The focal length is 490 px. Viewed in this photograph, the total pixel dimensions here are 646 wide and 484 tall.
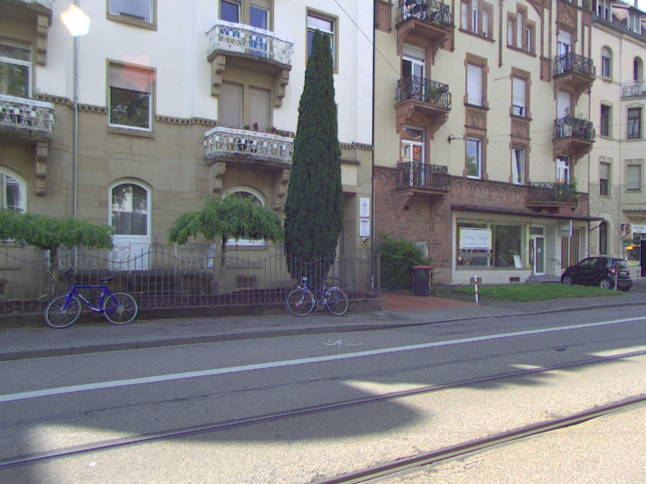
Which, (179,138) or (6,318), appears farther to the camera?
(179,138)

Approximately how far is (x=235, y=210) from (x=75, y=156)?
6.33 metres

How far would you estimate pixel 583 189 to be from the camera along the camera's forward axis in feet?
99.3

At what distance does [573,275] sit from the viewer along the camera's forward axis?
2508 centimetres

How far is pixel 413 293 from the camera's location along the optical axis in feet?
57.2

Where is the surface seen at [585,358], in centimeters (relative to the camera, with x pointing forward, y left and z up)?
(744, -386, -166)

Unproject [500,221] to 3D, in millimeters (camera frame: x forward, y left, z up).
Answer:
(28899, -10193, 1122)

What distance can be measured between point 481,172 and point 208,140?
14.6 metres

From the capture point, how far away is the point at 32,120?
14.1 metres

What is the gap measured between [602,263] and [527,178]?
5.75m

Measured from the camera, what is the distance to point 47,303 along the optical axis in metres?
10.0

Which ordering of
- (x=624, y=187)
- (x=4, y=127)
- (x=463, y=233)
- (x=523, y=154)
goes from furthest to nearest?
(x=624, y=187) > (x=523, y=154) > (x=463, y=233) > (x=4, y=127)

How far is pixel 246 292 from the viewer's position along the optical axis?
42.8 feet

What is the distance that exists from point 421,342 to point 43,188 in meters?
11.8

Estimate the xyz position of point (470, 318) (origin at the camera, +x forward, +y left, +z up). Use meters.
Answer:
(12.28, -3.61, -1.81)

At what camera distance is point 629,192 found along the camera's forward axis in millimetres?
31958

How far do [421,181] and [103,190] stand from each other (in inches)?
550

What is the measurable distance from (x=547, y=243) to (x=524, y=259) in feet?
8.53

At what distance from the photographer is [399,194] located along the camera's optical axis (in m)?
21.7

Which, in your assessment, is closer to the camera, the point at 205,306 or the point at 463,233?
the point at 205,306

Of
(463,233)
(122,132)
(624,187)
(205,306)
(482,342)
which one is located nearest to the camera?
(482,342)

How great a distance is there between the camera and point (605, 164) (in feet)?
104

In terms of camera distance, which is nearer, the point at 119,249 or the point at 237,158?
the point at 119,249
